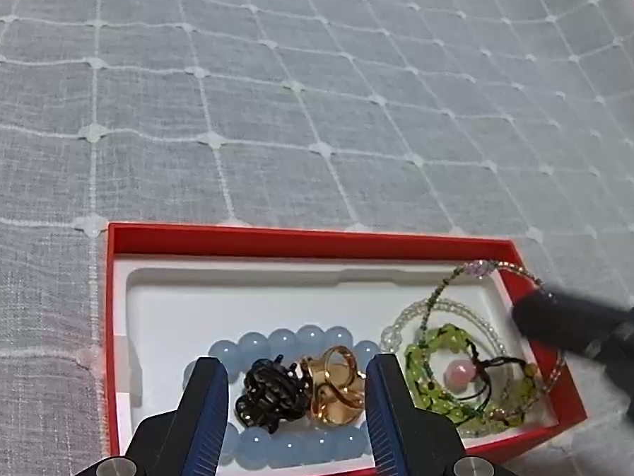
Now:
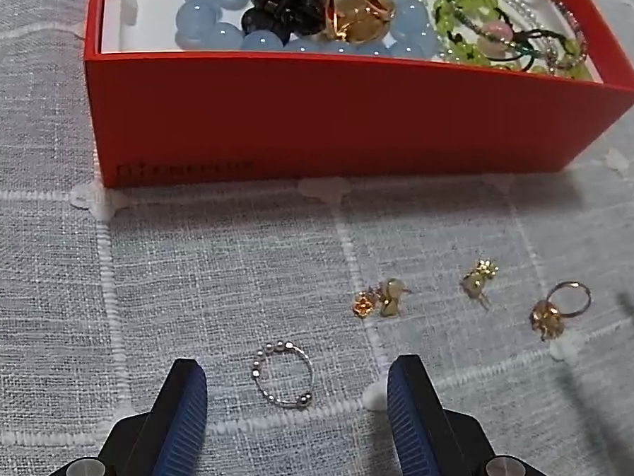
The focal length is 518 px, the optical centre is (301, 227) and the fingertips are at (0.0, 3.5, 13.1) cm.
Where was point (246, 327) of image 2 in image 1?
out of view
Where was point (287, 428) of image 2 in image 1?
out of view
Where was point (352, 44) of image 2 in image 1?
[330, 430]
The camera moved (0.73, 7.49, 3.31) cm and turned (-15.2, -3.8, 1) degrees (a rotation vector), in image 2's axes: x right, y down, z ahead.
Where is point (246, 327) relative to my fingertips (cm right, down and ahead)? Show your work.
Match in image 1: out of view, so can't triangulate
Depth by eye ≈ 13.9 cm
Right of the camera = (x - centre x) * depth / focal length = (246 - 301) * 13.9 / 518 = -1.5 cm
Down from the camera = (y - centre y) * depth / focal length = (327 - 227) * 13.9 / 518 = 2.7 cm
Offset = (right, down, depth) - fingertips = (-1.5, 2.7, 13.9) - (0.0, 3.5, 13.1) = (-1.5, -0.8, 0.8) cm
Between the fingers? maybe
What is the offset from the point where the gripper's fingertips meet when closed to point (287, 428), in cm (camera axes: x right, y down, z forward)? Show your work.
Match in image 1: out of view, so can't triangulate
Depth by eye ≈ 12.7 cm
Right of the camera ≈ -0.4 cm
Down from the camera ≈ 5.2 cm
Offset = (right, down, depth) - fingertips = (-0.4, 5.2, 12.7) - (0.0, 3.5, 13.1) = (-0.4, 1.7, -0.4) cm
Between the fingers? maybe
